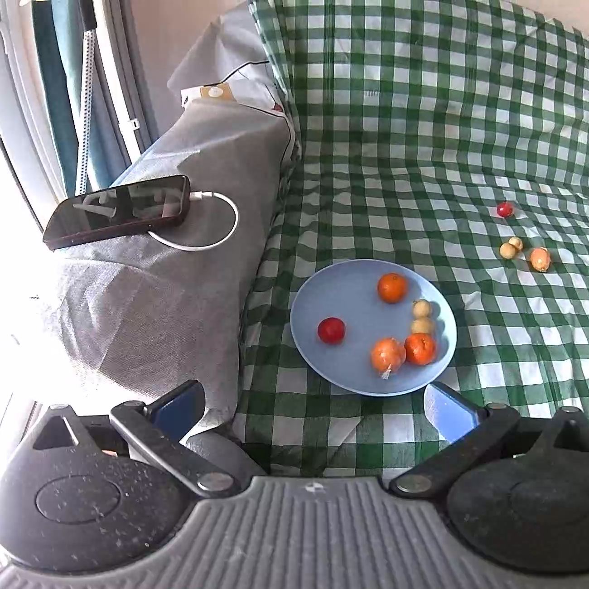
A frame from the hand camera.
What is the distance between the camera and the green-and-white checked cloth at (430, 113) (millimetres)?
603 millimetres.

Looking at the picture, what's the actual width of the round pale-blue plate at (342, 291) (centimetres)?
19.6 centimetres.

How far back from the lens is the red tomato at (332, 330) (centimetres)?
37.3 centimetres.

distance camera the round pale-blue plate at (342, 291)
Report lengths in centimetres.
42.9 centimetres.

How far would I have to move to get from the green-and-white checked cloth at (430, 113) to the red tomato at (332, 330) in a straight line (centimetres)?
53.6 centimetres.

